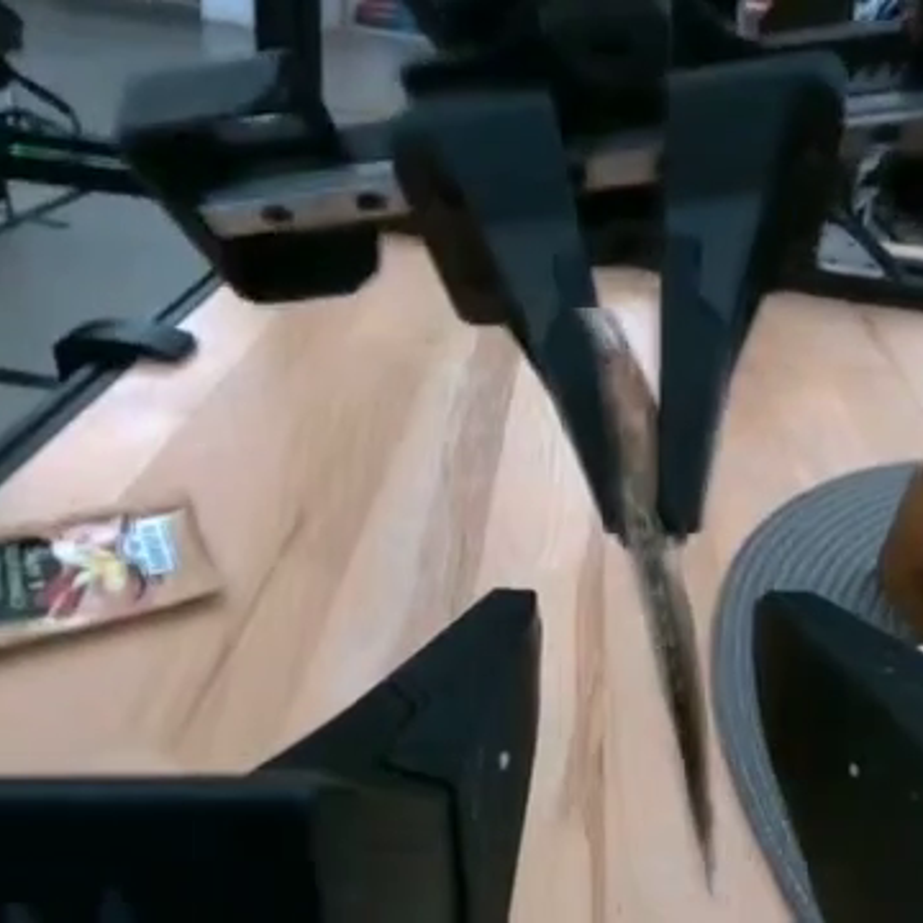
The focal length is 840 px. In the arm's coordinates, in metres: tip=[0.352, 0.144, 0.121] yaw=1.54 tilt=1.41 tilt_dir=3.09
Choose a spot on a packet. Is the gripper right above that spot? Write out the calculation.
Packet: at (67, 575)
Spot straight below the gripper: below the picture
Error right in the picture ≈ -0.163 m
Error up in the picture ≈ 0.132 m
Picture right, in the arm's axes = (cos(yaw), sin(yaw)) = (cos(1.54), sin(1.54)) = (0.031, 1.000)
Picture up, in the arm's axes = (-sin(yaw), cos(yaw)) = (-1.000, 0.031)
Move = error right * picture right + error up * picture up = -0.163 * (0.031, 1.000) + 0.132 * (-1.000, 0.031) = (-0.137, -0.159) m
Goal = tip + move = (0.352, 0.144) + (-0.137, -0.159) = (0.215, -0.015) m
Length of the move = sqrt((-0.137)^2 + (-0.159)^2) = 0.210 m
Lined up (within 0.02 m)? 0.210 >= 0.02, so no
